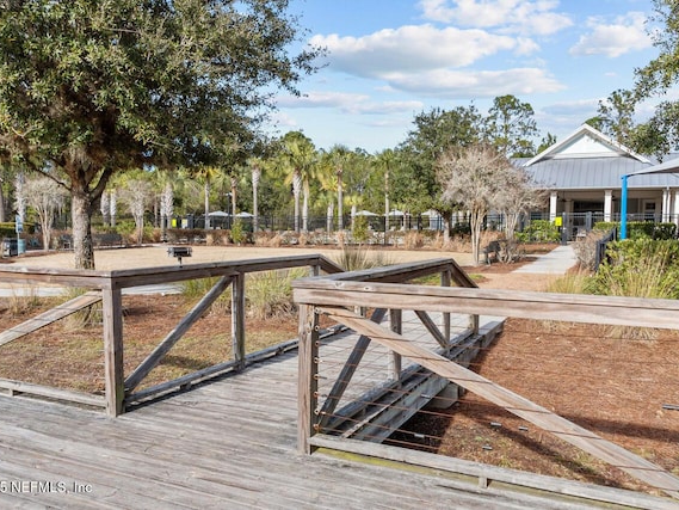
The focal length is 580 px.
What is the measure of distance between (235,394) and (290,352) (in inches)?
67.6

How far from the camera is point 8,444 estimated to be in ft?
12.5

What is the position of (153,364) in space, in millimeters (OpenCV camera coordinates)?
(-1499, 884, 4674)

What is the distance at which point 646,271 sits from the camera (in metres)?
8.64

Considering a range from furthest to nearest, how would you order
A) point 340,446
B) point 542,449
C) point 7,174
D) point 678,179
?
point 7,174, point 678,179, point 542,449, point 340,446

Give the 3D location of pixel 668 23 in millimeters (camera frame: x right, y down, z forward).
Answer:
(5674, -3988, 9916)

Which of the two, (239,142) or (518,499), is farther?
(239,142)

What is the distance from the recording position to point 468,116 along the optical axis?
27.7m

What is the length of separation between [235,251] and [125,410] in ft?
78.8

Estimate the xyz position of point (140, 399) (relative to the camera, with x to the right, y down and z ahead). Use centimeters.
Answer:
(-161, 116, 468)

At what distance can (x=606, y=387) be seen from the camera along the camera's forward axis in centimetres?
659

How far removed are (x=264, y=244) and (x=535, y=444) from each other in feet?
90.6

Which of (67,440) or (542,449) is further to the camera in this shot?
(542,449)

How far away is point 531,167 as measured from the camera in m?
36.9

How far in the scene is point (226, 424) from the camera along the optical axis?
165 inches

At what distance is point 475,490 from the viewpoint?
3083mm

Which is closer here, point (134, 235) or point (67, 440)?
point (67, 440)

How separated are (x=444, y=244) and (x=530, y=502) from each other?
2494 cm

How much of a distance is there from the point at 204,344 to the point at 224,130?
3165mm

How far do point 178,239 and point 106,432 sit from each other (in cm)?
3229

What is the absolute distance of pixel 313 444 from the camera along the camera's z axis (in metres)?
3.64

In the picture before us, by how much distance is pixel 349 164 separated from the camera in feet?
183

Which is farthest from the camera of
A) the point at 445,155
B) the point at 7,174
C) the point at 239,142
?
the point at 7,174
